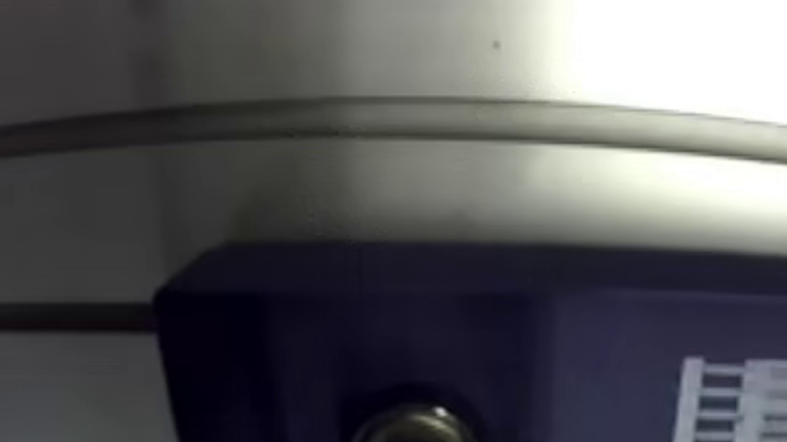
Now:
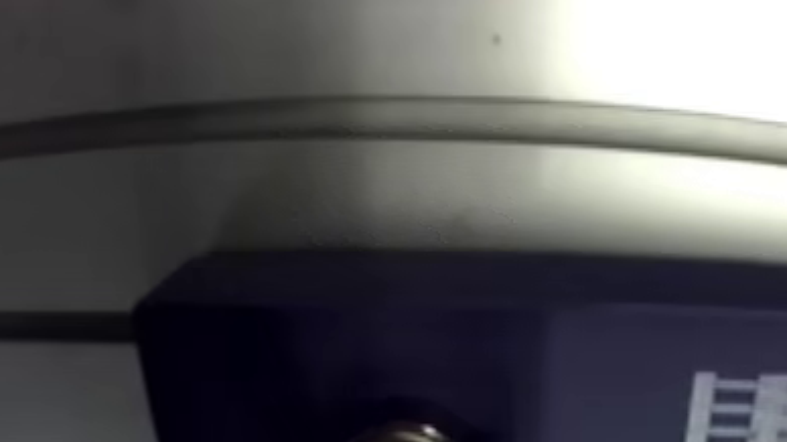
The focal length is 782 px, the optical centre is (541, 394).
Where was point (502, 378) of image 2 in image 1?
[501, 364]
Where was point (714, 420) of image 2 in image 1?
[703, 404]
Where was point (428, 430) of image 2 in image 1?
[440, 412]
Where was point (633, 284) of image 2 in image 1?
[625, 273]
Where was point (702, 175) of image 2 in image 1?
[690, 171]
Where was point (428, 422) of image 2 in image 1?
[440, 404]
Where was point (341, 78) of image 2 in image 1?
[342, 80]
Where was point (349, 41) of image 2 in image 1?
[358, 46]
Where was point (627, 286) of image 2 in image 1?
[619, 275]
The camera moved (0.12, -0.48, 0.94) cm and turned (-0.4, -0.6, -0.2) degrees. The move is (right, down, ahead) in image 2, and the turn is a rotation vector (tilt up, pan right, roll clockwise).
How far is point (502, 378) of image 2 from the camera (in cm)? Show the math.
Same point in image 1: (501, 364)
Lens distortion: small
Without the rotation = (501, 364) rotated by (0.4, 0.6, 0.2) degrees = (509, 358)
Disparity in y = 358 - 378 = -20 px
Pixels from centre = 358 - 394 = -36 px
Depth = (focal length · move down - pixels from centre · move ahead) / disparity = (782 · (-0.48) - (-36) · 0.94) / (-20) = (-375.36 - (-33.84)) / (-20) = -341.52 / (-20) = 17.1 cm
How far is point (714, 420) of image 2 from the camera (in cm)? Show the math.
Same point in image 1: (703, 404)
Lens distortion: small
Without the rotation = (703, 404) rotated by (0.4, 0.6, 0.2) degrees = (712, 399)
Disparity in y = 399 - 420 = -21 px
Pixels from centre = 399 - 394 = 5 px
Depth = (focal length · move down - pixels from centre · move ahead) / disparity = (782 · (-0.48) - 5 · 0.94) / (-21) = (-375.36 - 4.7) / (-21) = -380.06 / (-21) = 18.1 cm
